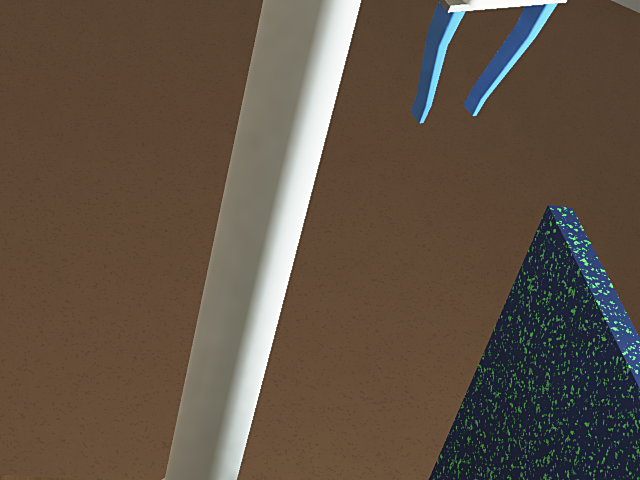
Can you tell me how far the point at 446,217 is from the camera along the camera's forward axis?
285.3 centimetres

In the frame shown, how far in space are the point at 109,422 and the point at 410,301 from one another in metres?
0.64

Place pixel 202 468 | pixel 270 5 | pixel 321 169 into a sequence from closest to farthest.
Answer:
pixel 270 5
pixel 202 468
pixel 321 169

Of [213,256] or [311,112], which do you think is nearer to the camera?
[311,112]

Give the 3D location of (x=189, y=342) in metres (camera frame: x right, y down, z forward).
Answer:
(-0.199, 0.156, 2.365)

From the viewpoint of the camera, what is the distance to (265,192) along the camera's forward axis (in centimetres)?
79.7

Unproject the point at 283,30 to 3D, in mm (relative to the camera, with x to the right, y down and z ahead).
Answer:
(-17, -98, 730)

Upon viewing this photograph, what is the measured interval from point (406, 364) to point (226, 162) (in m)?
0.56

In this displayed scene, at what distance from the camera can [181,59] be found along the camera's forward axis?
3057mm

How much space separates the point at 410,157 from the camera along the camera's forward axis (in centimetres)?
299.2

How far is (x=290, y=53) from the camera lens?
2.417 feet

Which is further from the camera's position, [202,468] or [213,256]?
[202,468]

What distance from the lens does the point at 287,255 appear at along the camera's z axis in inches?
33.00

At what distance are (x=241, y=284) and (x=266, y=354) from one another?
2.81 inches

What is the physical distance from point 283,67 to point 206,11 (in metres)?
2.55

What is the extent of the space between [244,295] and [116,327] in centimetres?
152.3

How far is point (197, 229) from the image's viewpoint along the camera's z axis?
2609mm

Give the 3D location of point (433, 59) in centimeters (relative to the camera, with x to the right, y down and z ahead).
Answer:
(8.2, -13.0, 111.6)

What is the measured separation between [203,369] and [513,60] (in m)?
0.40

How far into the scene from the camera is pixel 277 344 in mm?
2419

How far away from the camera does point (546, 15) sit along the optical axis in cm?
114.3

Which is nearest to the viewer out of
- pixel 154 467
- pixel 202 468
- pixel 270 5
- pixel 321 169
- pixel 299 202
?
pixel 270 5
